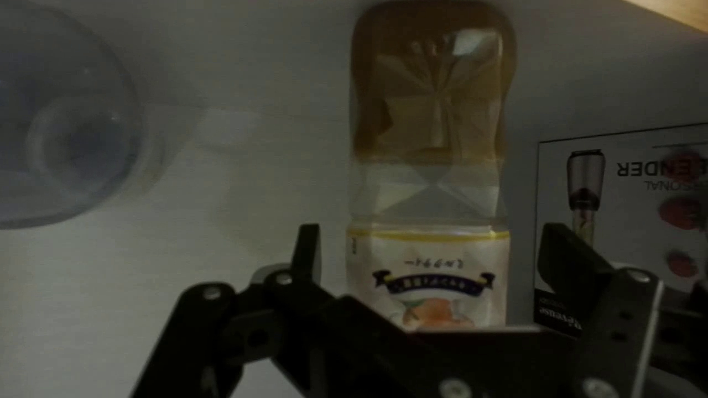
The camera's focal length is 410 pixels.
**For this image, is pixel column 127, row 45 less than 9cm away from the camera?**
No.

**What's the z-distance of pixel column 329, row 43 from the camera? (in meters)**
About 0.178m from the camera.

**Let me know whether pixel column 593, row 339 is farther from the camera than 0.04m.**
Yes.

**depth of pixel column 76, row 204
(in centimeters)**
It's roughly 14.2cm from the lens.

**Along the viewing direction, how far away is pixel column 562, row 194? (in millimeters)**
Looks like 477mm.

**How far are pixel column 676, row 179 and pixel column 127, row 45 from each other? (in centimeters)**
I get 44.5cm.

